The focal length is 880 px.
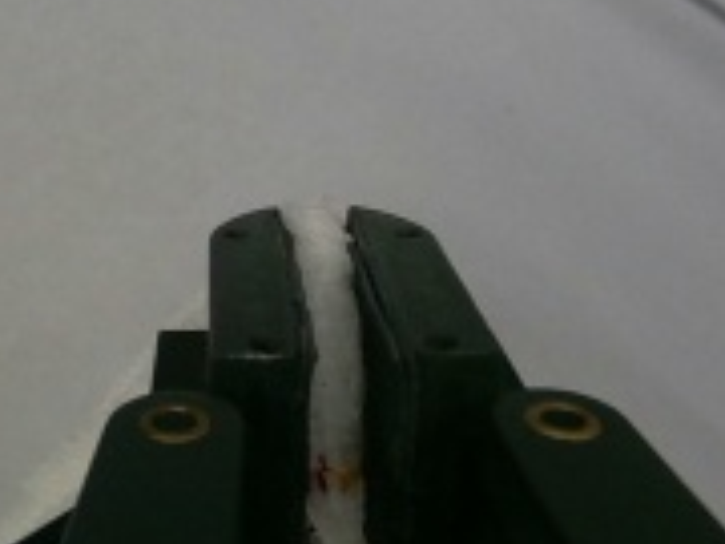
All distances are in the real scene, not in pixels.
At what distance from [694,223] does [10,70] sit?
0.129 meters

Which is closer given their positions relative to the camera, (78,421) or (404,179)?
(78,421)

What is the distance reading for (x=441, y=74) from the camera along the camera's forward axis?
0.550 feet

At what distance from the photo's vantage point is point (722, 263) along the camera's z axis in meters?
0.151

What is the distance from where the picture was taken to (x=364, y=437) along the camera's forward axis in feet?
0.294

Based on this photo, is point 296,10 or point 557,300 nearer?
point 557,300

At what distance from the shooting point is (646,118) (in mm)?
164

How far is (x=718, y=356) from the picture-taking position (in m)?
0.142

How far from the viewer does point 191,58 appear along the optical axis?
168mm

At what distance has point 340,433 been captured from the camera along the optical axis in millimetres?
90

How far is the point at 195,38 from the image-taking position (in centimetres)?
17.0

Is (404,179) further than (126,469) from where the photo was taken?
Yes

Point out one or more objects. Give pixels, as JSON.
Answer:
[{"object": "white cloth", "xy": [324, 348]}]

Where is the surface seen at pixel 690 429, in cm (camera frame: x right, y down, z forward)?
(4.7, 2.3, 13.6)

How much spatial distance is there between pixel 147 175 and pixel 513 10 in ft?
0.262

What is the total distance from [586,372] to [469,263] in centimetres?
2.5

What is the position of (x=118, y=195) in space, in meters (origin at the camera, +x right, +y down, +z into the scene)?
(-0.044, -0.014, 0.152)
